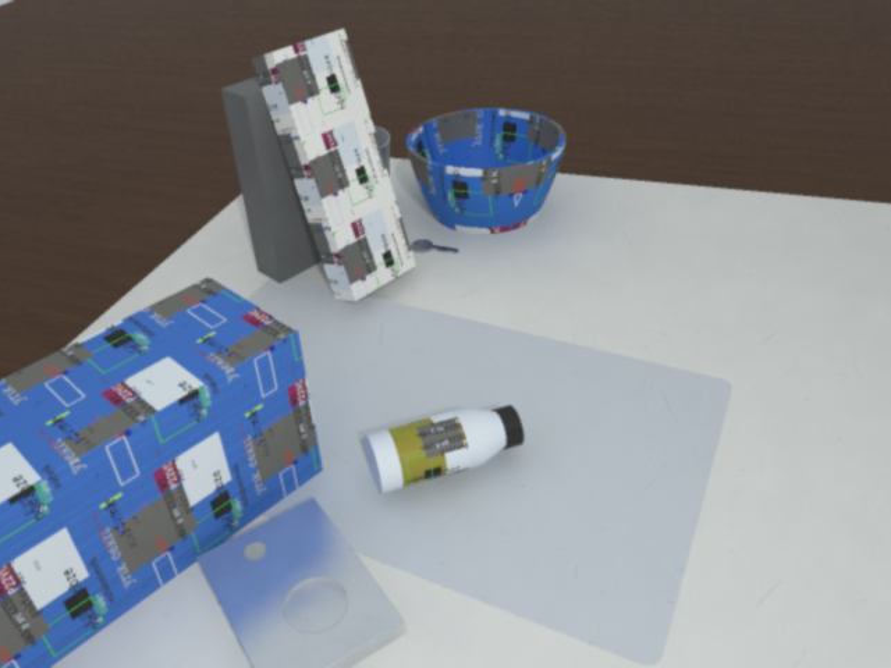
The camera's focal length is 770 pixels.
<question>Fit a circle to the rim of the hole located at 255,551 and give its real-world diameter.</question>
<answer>1.4 cm.</answer>
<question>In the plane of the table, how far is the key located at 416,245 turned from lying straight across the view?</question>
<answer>12°.</answer>
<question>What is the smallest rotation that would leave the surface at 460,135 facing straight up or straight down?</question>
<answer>77°.</answer>
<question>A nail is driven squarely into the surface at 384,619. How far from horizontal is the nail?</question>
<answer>90°.</answer>
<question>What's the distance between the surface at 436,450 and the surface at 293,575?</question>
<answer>12.5 cm.</answer>
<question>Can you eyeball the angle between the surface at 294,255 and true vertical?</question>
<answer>0°.</answer>
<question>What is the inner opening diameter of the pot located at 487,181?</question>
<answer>16.0 cm.</answer>
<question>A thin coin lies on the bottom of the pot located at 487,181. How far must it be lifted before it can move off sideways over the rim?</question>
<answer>7.6 cm.</answer>
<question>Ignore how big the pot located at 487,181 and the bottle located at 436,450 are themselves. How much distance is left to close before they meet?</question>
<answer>28.8 cm.</answer>
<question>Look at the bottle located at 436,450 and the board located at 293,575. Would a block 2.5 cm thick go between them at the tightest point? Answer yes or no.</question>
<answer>Yes.</answer>
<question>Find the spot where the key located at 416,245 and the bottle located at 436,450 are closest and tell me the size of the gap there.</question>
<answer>27.0 cm.</answer>
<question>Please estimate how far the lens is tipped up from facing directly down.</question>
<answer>54°.</answer>
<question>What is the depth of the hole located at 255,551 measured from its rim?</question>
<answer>0.8 cm.</answer>
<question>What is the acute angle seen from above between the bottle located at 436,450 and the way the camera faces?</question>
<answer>71°.</answer>
